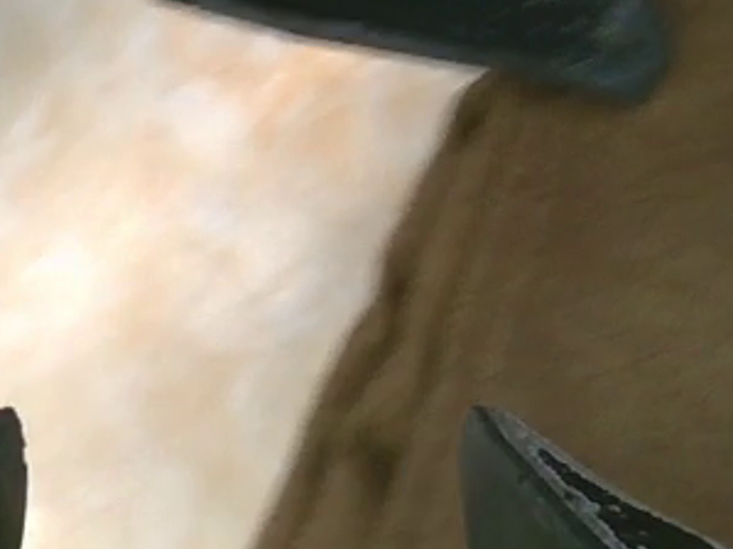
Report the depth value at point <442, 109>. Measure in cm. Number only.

25.5

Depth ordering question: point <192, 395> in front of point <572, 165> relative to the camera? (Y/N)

N

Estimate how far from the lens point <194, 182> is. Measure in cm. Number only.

28.2

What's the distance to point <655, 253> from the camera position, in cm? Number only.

19.7

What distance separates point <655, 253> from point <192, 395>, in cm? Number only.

12.6

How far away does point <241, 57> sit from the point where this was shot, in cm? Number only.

28.2

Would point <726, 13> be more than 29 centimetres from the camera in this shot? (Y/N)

N

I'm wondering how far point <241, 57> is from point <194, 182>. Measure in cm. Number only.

3.6

